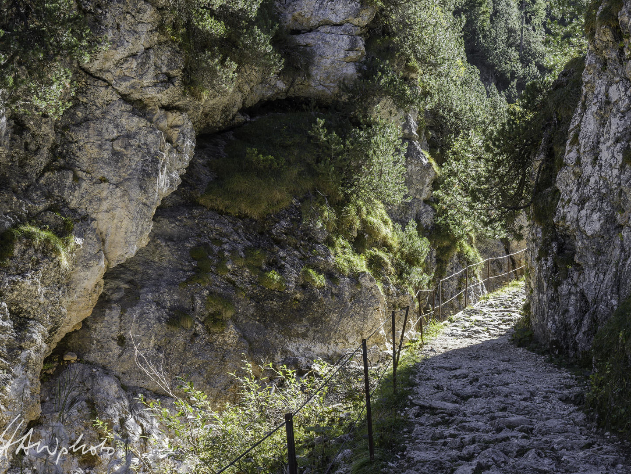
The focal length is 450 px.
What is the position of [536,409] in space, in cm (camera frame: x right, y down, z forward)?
(310, 242, 631)

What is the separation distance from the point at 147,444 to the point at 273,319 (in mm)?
4247

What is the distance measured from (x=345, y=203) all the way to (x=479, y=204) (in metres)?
4.26

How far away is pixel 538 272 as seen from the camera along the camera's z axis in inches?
405

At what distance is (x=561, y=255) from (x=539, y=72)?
1310 inches

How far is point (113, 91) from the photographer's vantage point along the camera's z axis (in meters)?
9.97

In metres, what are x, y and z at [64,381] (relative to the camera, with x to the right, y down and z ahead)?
(-5.03, 2.89, 9.14)

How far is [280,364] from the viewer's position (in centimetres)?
1137

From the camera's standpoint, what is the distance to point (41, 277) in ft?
28.6

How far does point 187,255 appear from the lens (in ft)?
38.7

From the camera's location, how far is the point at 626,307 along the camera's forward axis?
631 cm

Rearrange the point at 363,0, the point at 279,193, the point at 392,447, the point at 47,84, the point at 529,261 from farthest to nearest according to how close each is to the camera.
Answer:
1. the point at 363,0
2. the point at 279,193
3. the point at 529,261
4. the point at 47,84
5. the point at 392,447

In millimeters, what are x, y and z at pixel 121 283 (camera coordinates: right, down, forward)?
(-4585, 1102, 10756)

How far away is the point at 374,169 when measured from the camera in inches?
578

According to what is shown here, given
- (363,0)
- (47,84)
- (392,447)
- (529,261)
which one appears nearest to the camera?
(392,447)

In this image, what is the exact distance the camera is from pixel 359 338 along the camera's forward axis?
1325 centimetres

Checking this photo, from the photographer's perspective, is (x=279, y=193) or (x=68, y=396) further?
(x=279, y=193)

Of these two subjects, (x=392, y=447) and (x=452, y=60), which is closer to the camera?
(x=392, y=447)

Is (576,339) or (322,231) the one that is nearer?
(576,339)

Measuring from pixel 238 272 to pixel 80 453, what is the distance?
5294 millimetres

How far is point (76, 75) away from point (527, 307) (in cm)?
1181

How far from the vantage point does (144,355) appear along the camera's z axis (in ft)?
32.9

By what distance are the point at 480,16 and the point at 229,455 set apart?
39.2 meters
